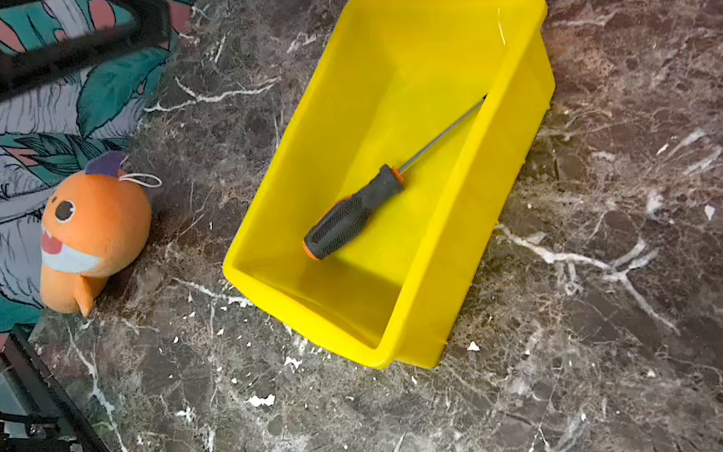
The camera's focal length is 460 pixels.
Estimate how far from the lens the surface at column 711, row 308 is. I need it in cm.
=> 22.7 centimeters
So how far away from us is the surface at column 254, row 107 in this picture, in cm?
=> 57.5 centimeters
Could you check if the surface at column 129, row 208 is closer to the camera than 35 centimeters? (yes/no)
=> no
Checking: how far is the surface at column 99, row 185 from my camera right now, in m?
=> 0.546 meters
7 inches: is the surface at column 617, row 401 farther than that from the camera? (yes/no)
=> yes
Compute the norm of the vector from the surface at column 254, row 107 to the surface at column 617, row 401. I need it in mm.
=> 484 millimeters
